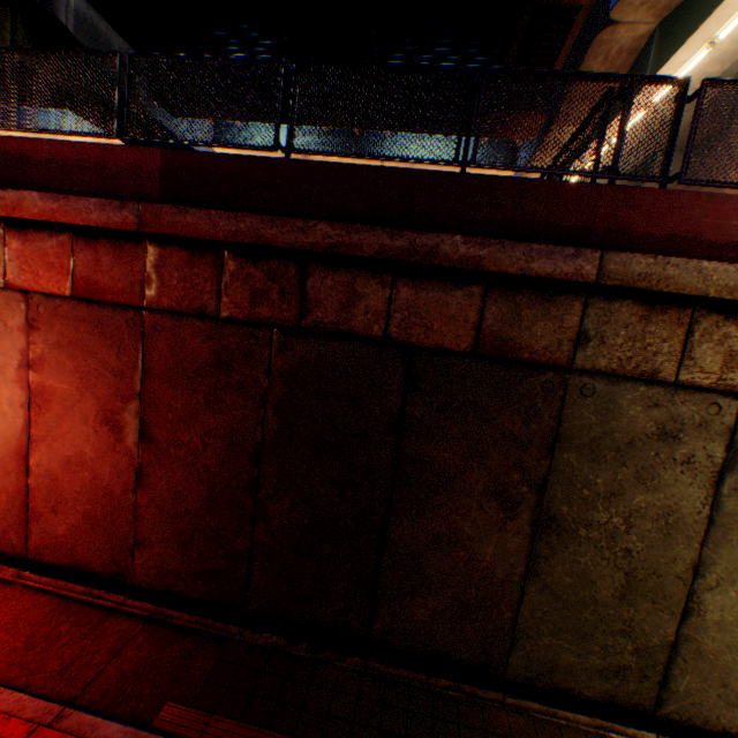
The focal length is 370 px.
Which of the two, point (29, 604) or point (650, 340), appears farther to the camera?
point (29, 604)

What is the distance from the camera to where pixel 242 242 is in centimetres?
496

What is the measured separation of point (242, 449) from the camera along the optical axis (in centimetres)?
555

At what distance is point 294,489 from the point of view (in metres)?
5.50

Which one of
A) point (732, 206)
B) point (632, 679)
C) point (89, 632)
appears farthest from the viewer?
point (89, 632)

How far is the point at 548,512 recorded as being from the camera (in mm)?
5004

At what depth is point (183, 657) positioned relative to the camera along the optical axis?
534 cm

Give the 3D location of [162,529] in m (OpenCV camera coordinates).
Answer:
(-3.33, 2.59, 5.94)

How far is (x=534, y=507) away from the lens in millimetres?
5020

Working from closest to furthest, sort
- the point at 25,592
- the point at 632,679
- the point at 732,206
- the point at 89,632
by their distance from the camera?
1. the point at 732,206
2. the point at 632,679
3. the point at 89,632
4. the point at 25,592

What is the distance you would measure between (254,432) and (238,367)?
1.01 meters

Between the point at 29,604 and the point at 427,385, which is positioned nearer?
the point at 427,385

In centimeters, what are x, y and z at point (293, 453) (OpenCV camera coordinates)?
(-111, 125, 544)

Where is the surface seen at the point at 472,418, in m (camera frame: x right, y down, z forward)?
(1.40, 0.66, 4.99)

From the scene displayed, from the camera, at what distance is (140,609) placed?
600 centimetres

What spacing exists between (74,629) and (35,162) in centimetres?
713

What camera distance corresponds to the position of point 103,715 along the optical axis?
4469 millimetres

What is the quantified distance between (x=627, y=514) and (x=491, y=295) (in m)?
3.39

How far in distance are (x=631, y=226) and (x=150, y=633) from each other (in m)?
8.86

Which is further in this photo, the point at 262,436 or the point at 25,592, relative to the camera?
the point at 25,592

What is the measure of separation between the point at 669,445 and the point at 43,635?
29.8 ft

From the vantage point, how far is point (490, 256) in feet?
14.8

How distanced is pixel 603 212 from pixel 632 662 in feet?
19.8
